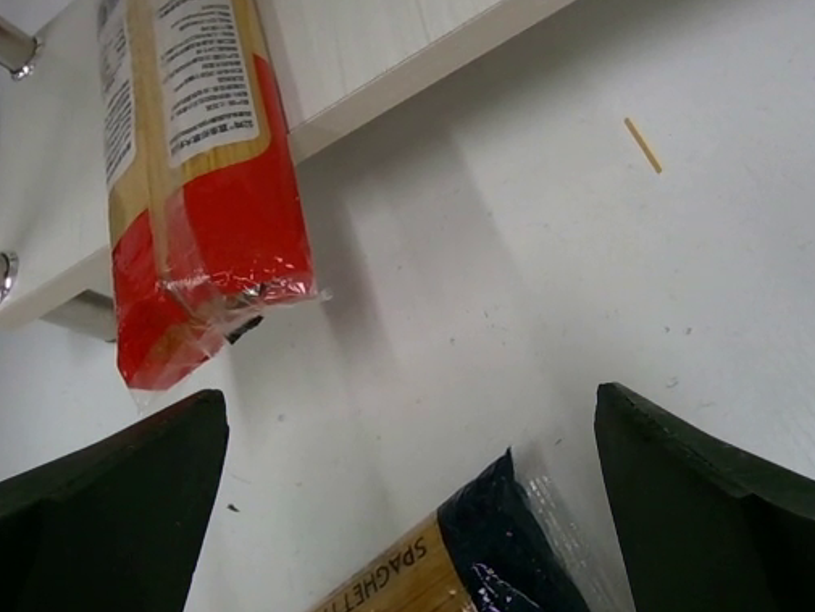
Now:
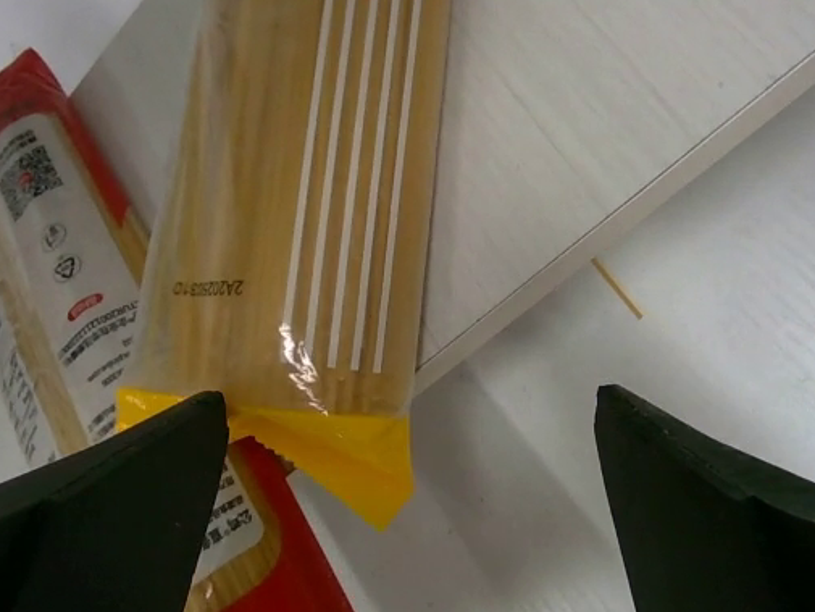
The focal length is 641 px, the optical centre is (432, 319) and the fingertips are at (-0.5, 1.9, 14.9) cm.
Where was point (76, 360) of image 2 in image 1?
[166, 15]
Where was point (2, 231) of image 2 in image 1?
out of view
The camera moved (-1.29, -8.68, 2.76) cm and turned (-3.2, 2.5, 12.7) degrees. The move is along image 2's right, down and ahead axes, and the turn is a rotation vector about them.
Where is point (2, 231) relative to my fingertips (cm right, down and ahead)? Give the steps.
Same point in image 1: out of view, so can't triangulate
Estimated depth ≈ 23.3 cm
Right of the camera ≈ -15.9 cm
Down from the camera ≈ -3.2 cm
Offset = (right, down, depth) − fingertips = (-15.9, -3.2, 23.3) − (-0.5, 1.9, 14.9) = (-15.4, -5.1, 8.4) cm
Is that point where the fingertips would close? no
